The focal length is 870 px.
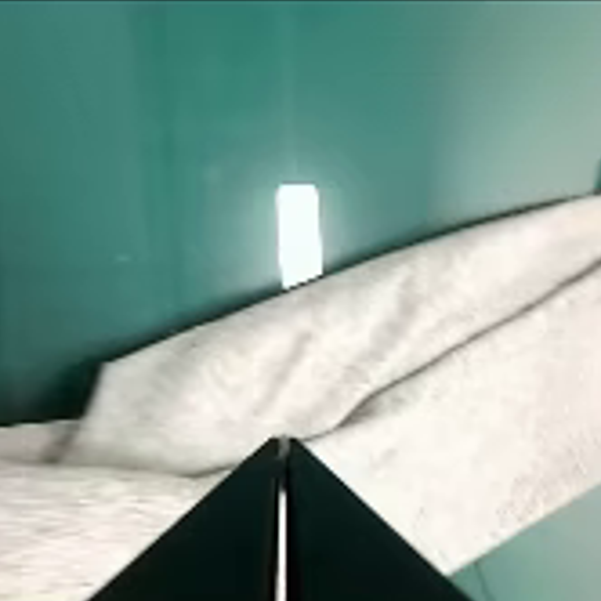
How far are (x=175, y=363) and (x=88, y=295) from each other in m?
0.041

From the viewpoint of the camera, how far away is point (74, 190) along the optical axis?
296 mm

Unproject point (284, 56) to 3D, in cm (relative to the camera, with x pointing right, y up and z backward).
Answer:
(-0.7, 9.8, -34.9)

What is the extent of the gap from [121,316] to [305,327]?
76 mm

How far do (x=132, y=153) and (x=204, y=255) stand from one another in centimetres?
4.7

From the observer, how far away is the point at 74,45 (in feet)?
0.966

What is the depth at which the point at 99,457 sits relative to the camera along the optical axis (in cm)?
29.9

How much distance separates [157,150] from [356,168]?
0.310 ft

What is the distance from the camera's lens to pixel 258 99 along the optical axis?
342 millimetres

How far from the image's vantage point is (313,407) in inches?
13.67

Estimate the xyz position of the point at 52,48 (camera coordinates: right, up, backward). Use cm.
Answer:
(-8.3, 8.4, -29.0)

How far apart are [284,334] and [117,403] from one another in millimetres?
73

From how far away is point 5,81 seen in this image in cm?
28.1

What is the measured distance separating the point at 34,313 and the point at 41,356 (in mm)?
15

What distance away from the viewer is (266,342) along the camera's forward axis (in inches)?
13.23

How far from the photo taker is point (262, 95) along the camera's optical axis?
343 millimetres

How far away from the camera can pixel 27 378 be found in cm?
28.7

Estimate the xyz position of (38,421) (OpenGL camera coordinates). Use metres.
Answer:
(-0.089, -0.041, -0.292)
